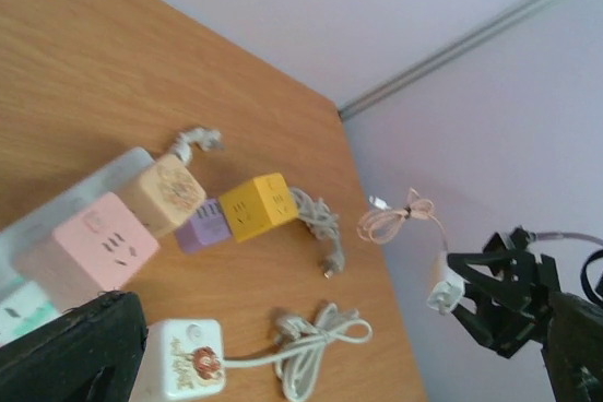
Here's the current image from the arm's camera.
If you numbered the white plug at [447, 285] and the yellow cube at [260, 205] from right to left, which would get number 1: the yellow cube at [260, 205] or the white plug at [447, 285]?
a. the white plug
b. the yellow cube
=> a. the white plug
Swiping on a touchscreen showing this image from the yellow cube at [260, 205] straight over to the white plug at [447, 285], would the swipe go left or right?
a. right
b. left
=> a. right
